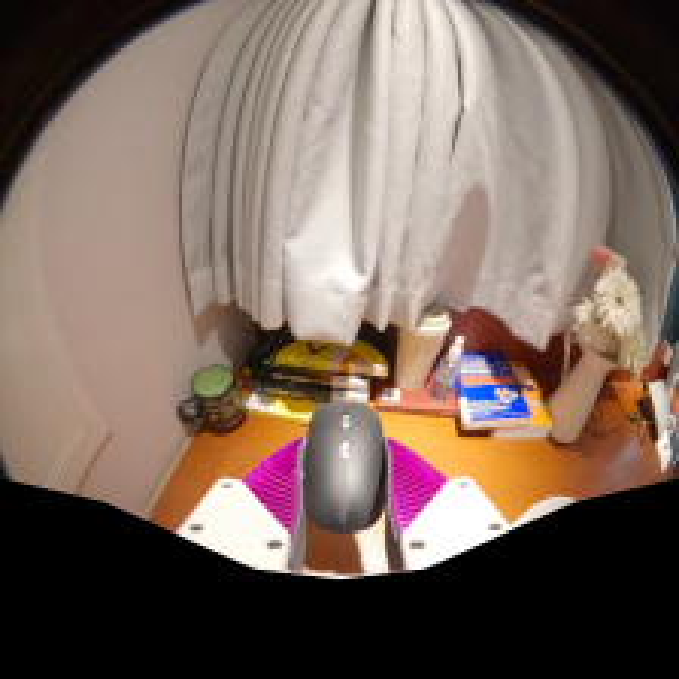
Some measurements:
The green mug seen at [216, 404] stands 10 cm high.
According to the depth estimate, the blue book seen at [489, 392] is 46 cm from the camera.
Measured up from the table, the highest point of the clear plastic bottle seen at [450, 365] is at 15 cm.
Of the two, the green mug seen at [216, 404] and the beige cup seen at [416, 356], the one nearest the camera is the green mug.
